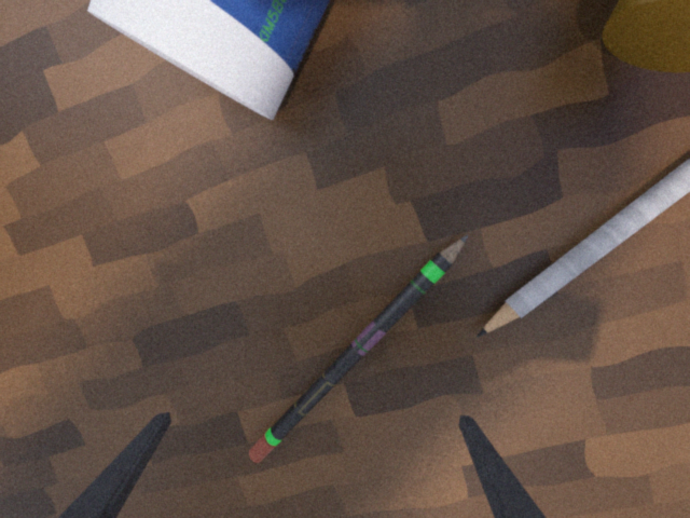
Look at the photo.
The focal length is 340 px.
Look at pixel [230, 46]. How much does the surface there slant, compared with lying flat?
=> about 45°
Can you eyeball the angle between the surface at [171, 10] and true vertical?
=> about 75°
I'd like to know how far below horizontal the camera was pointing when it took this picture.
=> about 78°
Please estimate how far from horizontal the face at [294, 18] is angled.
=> about 74°
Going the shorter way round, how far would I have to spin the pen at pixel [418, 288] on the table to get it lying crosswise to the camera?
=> about 49°
